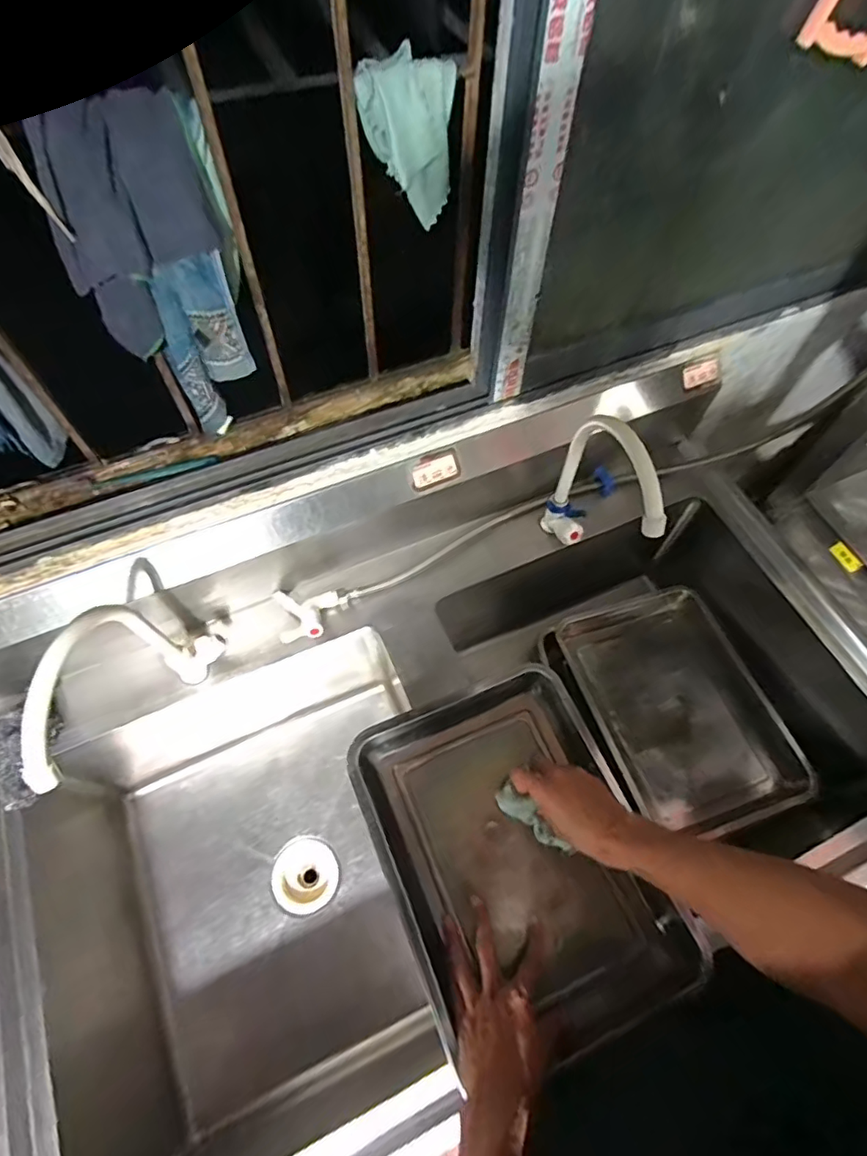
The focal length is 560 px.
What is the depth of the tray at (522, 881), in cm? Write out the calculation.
Opposite edges: (464, 696), (593, 1046)
Real size ≈ 44.2 cm
Apparent size = √((593 − 464)² + (1046 − 696)²) = 373 px
Distance = focal length × real size ÷ apparent size = 560 × 44.2 ÷ 373 = 66.4 cm
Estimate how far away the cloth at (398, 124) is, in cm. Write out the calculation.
Opposite edges: (434, 58), (424, 230)
Real size ≈ 17.5 cm
Apparent size = √((434 − 424)² + (230 − 58)²) = 172 px
Distance = focal length × real size ÷ apparent size = 560 × 17.5 ÷ 172 = 57.0 cm
